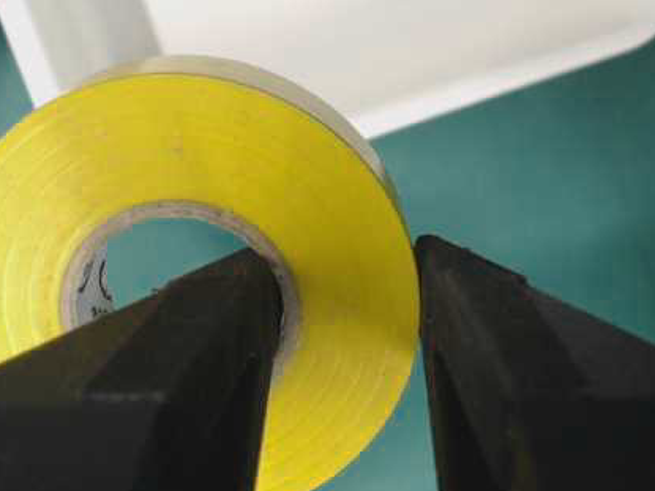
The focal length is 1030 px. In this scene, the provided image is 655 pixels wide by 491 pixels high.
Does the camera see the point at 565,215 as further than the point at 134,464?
Yes

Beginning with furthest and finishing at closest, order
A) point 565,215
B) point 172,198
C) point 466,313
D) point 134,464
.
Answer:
point 565,215 → point 172,198 → point 466,313 → point 134,464

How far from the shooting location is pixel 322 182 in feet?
0.448

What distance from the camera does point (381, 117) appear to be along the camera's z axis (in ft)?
1.100

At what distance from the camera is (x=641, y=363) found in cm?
9.7

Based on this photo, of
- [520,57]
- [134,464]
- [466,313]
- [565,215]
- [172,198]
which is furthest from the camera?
[565,215]

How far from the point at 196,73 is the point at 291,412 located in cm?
5.1

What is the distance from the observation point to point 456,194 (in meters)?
0.385

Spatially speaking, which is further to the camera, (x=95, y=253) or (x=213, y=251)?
(x=213, y=251)

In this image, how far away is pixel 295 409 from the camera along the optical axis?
14.9 centimetres

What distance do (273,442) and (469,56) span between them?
241mm

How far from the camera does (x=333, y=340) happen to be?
0.144m

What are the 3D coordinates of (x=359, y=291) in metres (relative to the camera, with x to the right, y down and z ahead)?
(0.004, 0.006, 0.142)

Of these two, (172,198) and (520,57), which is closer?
(172,198)

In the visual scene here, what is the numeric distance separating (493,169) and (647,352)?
28.8 cm

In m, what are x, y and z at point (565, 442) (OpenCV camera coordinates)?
(0.019, 0.016, 0.082)

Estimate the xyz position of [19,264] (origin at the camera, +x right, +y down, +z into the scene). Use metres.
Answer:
(-0.042, 0.003, 0.140)

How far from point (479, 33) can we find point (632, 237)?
102mm

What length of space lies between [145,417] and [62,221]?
56mm

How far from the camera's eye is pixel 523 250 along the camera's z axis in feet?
1.294

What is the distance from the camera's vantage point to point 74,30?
0.339m

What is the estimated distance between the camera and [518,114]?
1.249 feet
